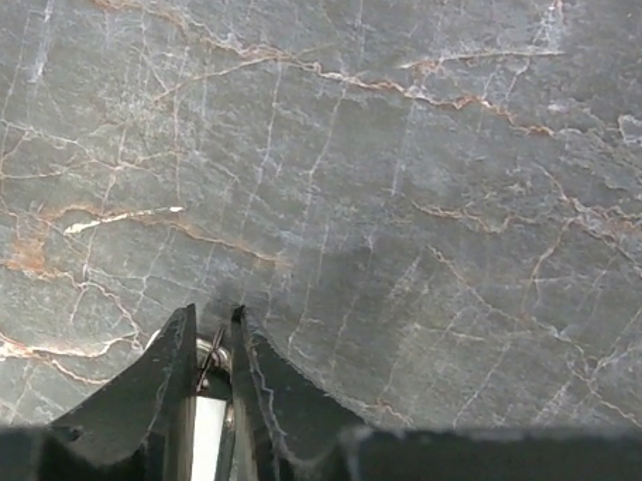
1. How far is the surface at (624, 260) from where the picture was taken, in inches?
approximately 6.2 in
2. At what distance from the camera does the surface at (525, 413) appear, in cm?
approximately 16.0 cm
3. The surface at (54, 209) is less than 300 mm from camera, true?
yep
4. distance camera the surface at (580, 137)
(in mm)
approximately 153 mm
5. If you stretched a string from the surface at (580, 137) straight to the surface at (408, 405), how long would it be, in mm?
approximately 76 mm
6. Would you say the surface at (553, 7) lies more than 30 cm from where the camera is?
nope
